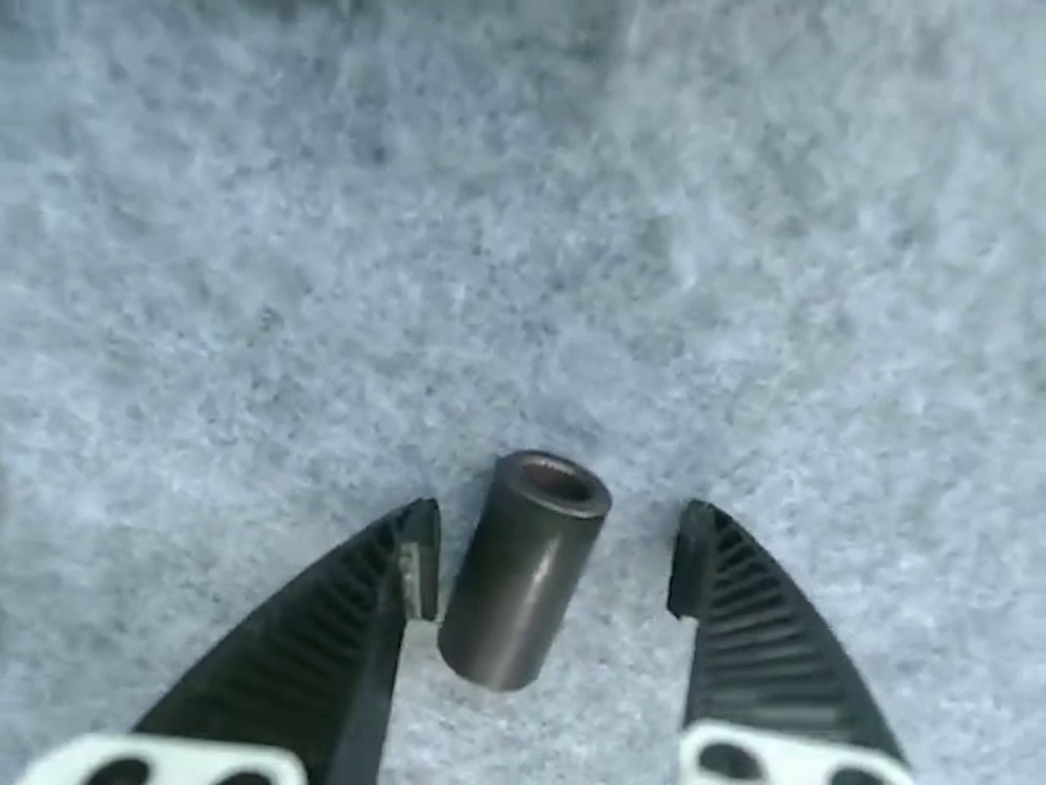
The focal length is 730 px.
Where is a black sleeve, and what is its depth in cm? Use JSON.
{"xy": [523, 573], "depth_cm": 11.2}
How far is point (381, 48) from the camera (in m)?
0.096
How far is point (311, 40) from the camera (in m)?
0.096
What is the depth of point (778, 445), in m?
0.118
